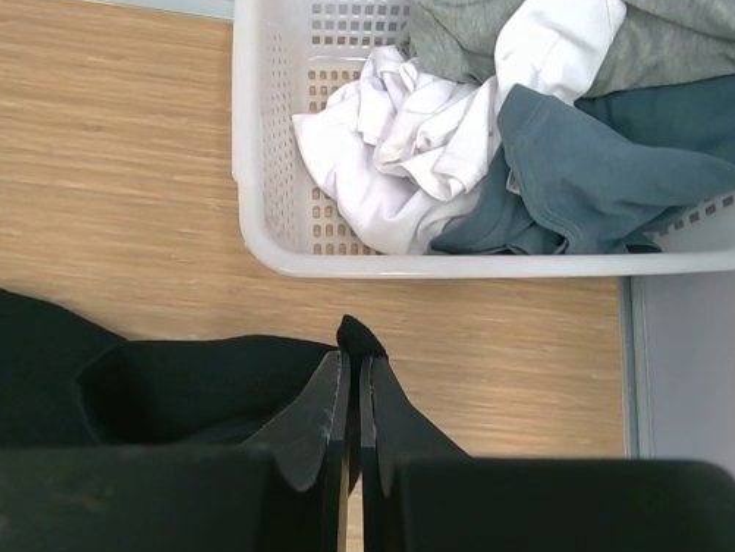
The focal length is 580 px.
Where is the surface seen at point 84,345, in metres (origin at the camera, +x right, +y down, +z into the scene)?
(-0.193, 0.048, 0.387)

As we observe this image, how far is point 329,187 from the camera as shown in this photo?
0.446 meters

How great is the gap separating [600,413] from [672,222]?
6.16 inches

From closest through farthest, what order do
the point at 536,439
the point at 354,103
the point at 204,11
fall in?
the point at 536,439
the point at 354,103
the point at 204,11

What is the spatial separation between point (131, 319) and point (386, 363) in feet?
1.082

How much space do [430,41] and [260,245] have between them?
21.3 centimetres

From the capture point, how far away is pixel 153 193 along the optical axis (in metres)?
0.448

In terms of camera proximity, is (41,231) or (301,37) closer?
(41,231)

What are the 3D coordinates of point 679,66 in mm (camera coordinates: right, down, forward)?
(213, -142, 395)

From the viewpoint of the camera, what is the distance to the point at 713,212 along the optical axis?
41.4 centimetres

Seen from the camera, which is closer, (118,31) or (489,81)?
(489,81)

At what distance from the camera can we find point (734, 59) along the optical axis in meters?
0.377

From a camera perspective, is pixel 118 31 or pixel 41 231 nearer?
pixel 41 231

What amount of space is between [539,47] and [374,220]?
162 mm

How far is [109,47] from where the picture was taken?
19.06 inches

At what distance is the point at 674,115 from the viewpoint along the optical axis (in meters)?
0.406

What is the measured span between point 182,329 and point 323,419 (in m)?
0.344

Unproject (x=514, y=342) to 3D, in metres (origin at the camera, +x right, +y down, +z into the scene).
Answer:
(0.114, 0.052, 0.447)

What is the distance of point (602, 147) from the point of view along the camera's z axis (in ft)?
1.172

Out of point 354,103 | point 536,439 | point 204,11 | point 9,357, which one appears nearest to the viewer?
point 9,357

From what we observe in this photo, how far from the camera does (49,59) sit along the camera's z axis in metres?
0.474

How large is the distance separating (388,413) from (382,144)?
350 millimetres

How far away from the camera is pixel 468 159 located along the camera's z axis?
0.389 m
